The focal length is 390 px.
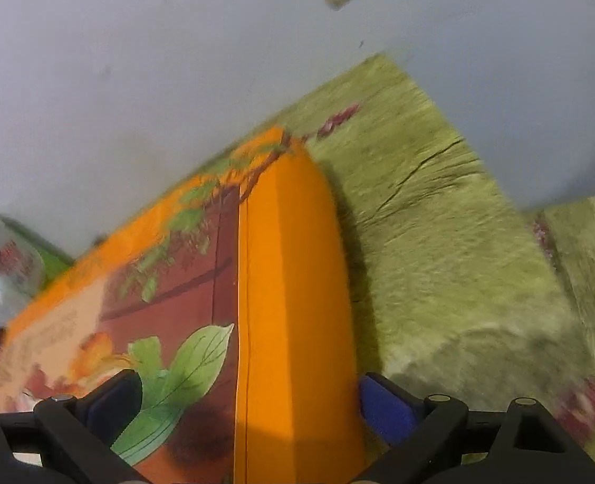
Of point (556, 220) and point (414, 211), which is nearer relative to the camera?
point (414, 211)

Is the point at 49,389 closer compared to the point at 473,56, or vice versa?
the point at 49,389

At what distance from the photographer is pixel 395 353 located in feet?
0.596

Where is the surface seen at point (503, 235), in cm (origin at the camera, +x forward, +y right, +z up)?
(18.3, 10.5, 0.6)

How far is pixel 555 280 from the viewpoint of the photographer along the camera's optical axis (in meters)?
0.155

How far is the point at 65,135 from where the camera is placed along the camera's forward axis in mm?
370

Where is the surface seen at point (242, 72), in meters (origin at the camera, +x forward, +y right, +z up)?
(0.356, -0.049, 0.165)

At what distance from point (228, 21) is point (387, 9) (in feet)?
0.484

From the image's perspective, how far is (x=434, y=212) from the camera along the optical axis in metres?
0.217

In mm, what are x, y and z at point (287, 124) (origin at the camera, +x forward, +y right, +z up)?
(370, -8, 113)

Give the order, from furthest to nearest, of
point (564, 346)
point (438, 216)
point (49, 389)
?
point (49, 389) > point (438, 216) > point (564, 346)

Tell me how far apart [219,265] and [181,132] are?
251 mm

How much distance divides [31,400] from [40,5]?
0.359m

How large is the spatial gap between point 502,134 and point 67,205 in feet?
1.784

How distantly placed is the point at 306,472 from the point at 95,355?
0.615 ft

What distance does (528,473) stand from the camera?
2.09 inches

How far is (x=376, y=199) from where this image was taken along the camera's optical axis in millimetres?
248

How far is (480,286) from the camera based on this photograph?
17.6cm

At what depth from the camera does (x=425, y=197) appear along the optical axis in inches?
8.88

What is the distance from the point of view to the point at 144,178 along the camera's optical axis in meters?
0.428

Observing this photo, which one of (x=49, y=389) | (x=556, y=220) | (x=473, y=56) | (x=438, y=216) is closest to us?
(x=438, y=216)

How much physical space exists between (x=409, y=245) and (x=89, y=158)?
36.0 centimetres

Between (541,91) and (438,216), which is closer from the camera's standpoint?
(438,216)
